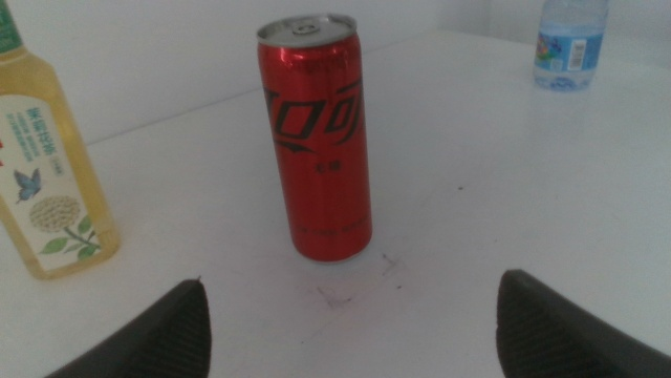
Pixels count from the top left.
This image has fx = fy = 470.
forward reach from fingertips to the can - 150 mm
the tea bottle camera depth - 298 mm
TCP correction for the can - 13 mm left, 7 mm up
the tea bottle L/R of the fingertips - left
